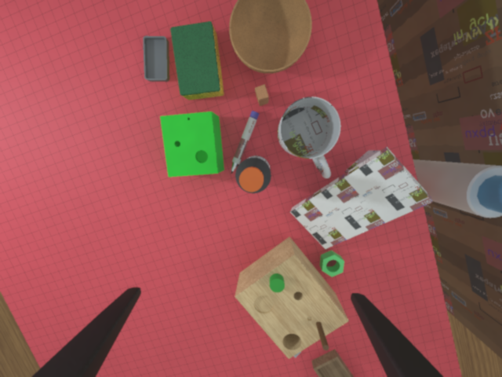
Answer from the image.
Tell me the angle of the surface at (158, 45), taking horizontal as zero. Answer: 0°
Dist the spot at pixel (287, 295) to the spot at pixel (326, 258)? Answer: 104 millimeters
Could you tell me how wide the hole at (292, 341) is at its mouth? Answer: 32 millimeters
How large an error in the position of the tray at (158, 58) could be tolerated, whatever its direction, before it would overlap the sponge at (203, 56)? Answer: 18 millimeters
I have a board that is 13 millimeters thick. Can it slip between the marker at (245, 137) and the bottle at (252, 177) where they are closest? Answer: no
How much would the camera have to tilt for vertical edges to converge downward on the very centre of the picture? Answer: 10°
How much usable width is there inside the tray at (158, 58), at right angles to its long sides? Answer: 36 millimeters
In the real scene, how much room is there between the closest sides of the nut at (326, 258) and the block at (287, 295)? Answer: 10 millimeters
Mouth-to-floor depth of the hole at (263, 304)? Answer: 4 millimeters
